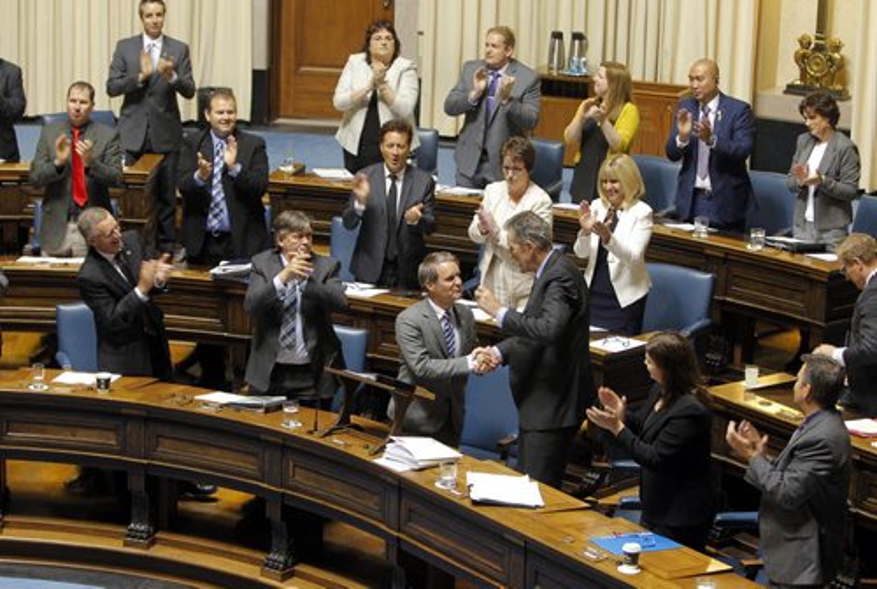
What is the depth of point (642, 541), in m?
8.989
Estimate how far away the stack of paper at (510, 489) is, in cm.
959.1
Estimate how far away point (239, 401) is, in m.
11.245
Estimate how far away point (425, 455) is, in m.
10.105
